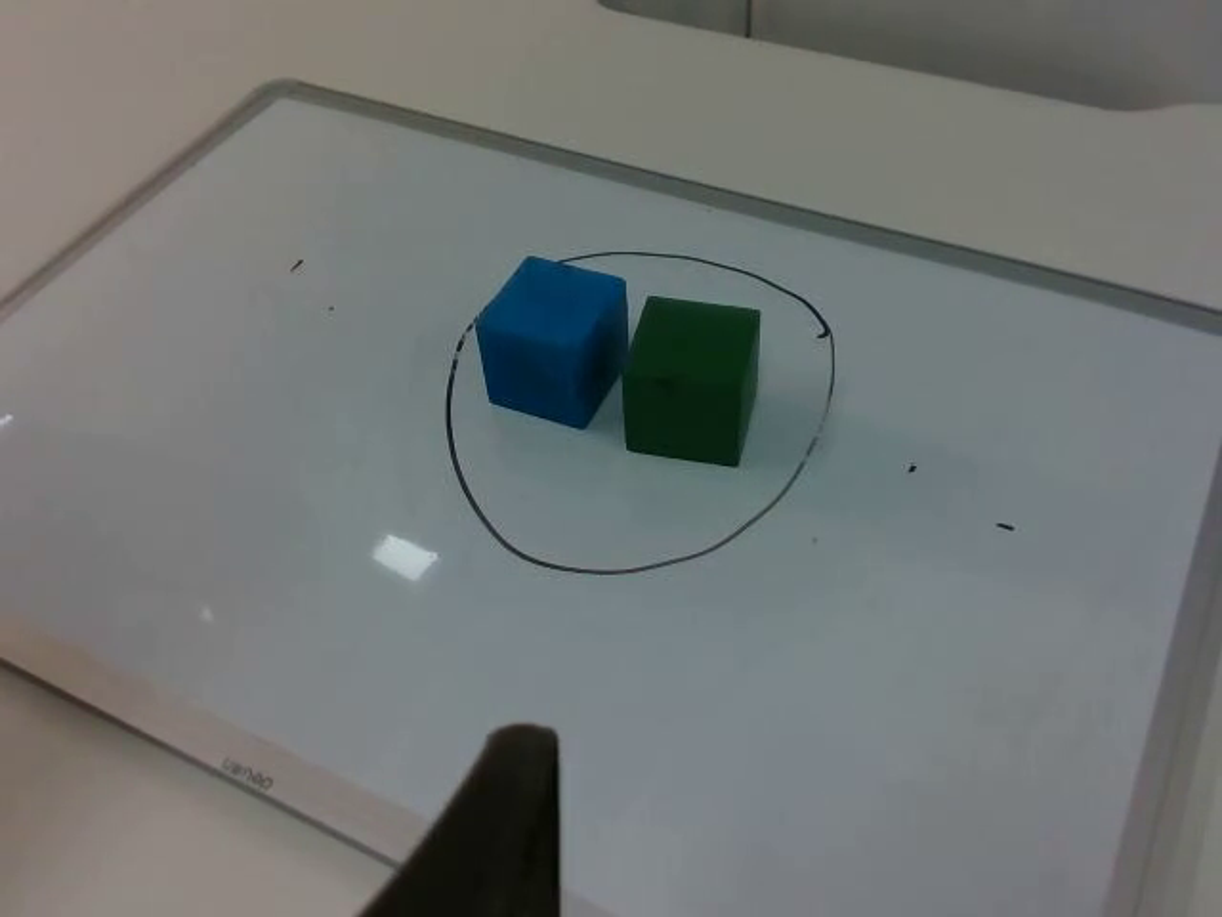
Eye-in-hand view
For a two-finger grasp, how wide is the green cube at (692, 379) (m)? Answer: About 0.054 m across.
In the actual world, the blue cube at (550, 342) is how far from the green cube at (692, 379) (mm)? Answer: Around 63 mm, point to point.
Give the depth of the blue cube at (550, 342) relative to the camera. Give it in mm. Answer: Its depth is about 487 mm.
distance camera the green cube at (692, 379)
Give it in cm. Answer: It's roughly 46.8 cm from the lens.
